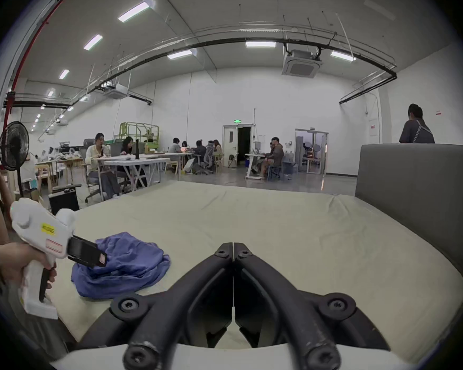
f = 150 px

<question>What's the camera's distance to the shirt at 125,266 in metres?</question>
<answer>0.30</answer>
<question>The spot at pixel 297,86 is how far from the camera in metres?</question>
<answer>5.80</answer>
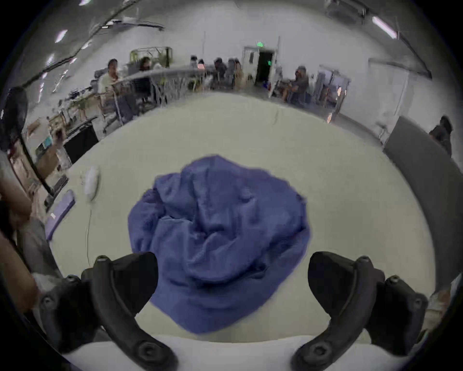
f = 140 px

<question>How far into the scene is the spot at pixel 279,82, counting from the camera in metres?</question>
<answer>3.30</answer>
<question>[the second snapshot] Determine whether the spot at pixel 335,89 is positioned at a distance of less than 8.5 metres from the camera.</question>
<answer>Yes.</answer>
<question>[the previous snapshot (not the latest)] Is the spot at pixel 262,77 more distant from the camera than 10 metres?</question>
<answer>No.</answer>
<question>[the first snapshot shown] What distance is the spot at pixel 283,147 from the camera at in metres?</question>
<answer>6.63</answer>
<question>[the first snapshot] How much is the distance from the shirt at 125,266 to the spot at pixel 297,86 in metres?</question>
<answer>8.20</answer>
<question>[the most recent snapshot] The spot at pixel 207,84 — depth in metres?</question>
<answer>3.62</answer>
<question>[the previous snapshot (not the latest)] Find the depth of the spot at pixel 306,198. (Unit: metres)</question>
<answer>1.11</answer>
